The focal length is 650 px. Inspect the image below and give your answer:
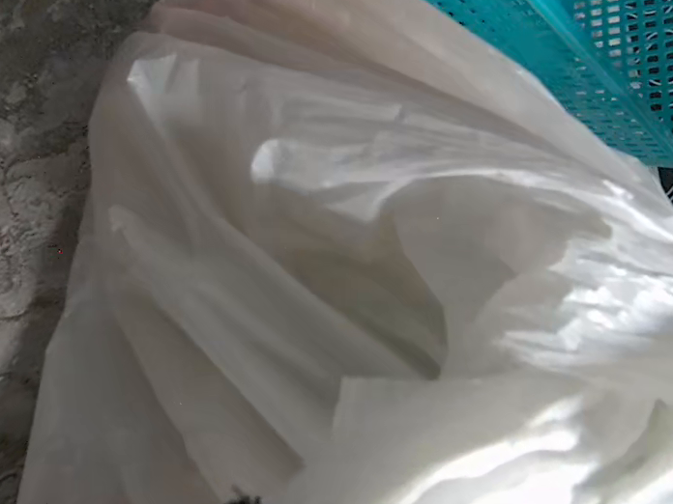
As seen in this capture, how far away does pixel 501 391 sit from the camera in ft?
0.290

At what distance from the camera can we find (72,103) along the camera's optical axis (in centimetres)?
23.7

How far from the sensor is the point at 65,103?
9.25 inches

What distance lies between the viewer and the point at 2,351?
0.213m

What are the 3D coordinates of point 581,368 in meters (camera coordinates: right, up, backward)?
(0.034, -0.015, -0.098)

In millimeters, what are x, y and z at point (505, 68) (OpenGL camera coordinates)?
(42, 45, -165)

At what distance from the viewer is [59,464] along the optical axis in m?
0.199

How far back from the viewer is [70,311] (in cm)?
20.8

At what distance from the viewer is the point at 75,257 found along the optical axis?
21.6 cm

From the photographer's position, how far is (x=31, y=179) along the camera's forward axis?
0.733 ft

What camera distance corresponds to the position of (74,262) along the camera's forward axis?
0.215 metres

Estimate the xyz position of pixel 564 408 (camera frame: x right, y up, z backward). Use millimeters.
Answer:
(29, -19, -92)
